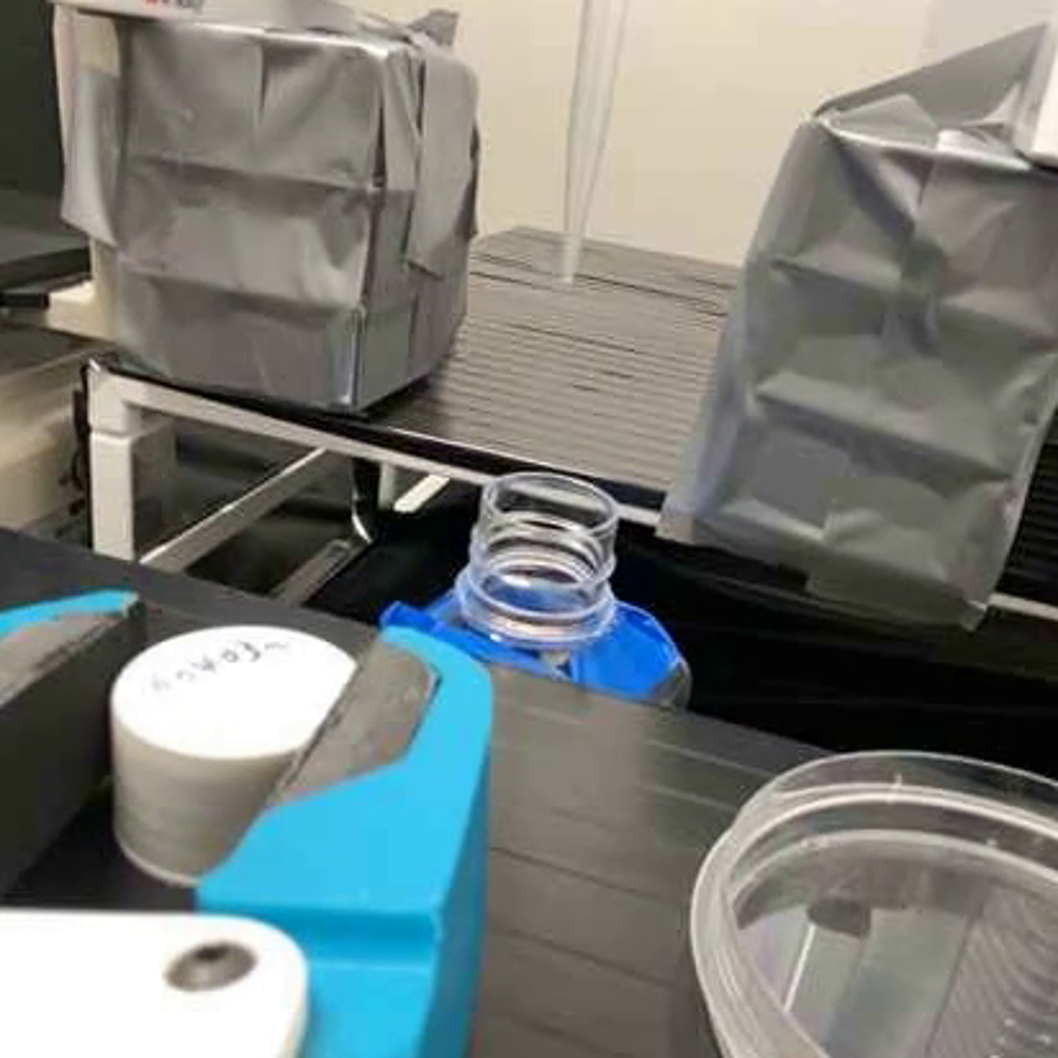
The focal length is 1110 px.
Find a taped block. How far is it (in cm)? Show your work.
Pixel: (268, 201)
Edges: (65, 177), (478, 177)
Size in pixels = 478 - 65 = 413 px
Physical size ~ 14.0 cm
Depth = focal length * physical size / size in pixels = 1110 * 14.0 / 413 = 37.6 cm
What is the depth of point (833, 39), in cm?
73.4
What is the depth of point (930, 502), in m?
0.309
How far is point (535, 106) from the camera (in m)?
0.810
